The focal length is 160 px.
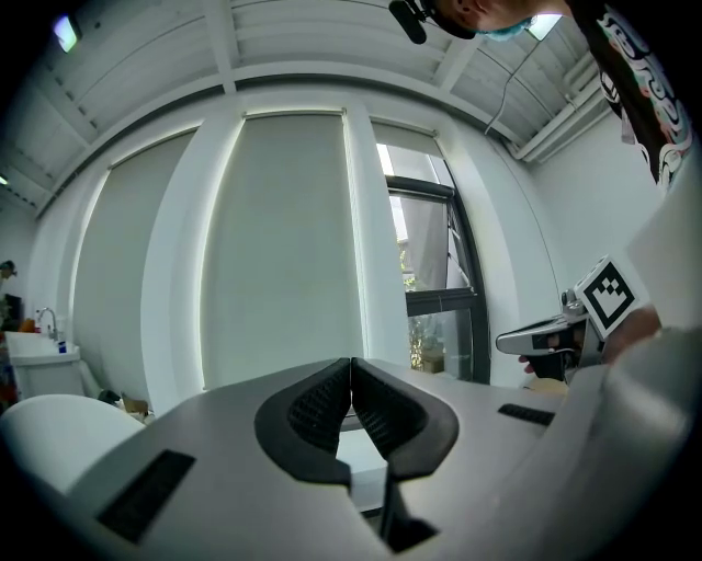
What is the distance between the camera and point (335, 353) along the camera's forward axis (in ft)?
2.337

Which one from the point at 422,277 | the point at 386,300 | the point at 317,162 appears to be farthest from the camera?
the point at 422,277

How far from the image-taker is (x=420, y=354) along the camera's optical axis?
1241 mm

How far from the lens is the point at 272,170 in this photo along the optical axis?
0.807 m

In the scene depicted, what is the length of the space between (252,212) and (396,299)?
32.10 inches

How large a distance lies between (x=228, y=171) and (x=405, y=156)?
1.391 metres

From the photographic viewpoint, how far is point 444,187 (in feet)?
3.768

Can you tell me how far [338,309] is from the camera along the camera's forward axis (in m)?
0.746

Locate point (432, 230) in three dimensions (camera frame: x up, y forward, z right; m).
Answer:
(0.398, 1.225, 0.650)

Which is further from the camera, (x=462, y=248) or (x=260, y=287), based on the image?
(x=462, y=248)

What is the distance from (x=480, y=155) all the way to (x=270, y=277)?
1.792 m

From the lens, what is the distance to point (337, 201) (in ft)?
2.739

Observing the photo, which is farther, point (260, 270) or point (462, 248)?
point (462, 248)

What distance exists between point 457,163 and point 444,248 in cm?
72.5

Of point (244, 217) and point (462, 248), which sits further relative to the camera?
point (462, 248)

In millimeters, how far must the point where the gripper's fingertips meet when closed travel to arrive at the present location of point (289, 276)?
693

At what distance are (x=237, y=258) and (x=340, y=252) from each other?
0.505 metres

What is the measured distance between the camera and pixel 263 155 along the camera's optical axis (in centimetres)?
81.4

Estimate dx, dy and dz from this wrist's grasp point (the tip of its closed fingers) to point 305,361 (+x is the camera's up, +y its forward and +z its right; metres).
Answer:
(-0.312, 0.576, -0.216)

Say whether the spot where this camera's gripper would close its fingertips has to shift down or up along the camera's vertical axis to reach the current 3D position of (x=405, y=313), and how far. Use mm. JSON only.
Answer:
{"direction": "down", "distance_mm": 71}

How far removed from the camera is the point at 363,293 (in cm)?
73.2

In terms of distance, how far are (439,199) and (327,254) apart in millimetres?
1083

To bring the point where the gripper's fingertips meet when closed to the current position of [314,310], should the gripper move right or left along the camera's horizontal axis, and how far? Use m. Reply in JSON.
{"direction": "left", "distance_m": 0.177}

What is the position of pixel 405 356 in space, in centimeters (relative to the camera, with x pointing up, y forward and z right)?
(-28.0, 55.6, 19.5)

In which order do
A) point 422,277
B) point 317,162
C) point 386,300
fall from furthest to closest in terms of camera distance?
point 422,277 > point 317,162 > point 386,300

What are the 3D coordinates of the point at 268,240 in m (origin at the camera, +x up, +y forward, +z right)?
(0.192, 0.742, -0.405)

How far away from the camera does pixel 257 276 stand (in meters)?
0.708
